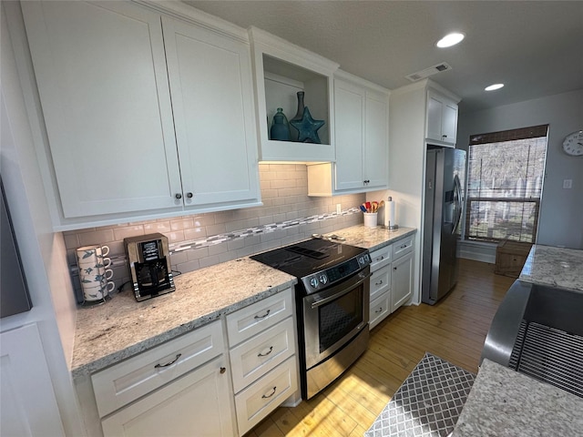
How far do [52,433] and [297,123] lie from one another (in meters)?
2.01

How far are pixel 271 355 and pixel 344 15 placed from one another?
2003 millimetres

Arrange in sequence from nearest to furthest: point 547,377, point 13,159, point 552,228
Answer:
point 13,159 → point 547,377 → point 552,228

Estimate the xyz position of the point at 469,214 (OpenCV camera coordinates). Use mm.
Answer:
(2984, -69, 3988)

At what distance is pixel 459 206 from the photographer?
2781 mm

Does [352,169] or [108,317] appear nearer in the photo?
[108,317]

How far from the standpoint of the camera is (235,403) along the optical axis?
1.29 m

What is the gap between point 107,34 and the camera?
1.05 metres

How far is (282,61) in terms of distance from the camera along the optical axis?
65.7 inches

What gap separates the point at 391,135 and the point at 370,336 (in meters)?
2.15

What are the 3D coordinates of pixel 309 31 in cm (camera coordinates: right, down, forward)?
(11, -116, 148)

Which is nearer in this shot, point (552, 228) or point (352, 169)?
point (352, 169)

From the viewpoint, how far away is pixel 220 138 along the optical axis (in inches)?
55.6

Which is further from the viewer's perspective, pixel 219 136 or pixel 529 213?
pixel 529 213

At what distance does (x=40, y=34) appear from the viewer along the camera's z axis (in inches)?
36.0

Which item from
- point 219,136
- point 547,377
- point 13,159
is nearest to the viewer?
point 13,159

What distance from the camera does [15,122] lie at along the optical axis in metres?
0.72

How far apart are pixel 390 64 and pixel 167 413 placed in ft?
8.82

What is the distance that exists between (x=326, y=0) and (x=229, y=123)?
80 centimetres

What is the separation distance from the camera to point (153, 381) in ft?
3.31

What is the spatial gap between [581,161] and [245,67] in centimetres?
419

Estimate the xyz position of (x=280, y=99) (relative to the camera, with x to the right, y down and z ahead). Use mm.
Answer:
(-95, -994, 1989)

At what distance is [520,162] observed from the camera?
3.45 metres
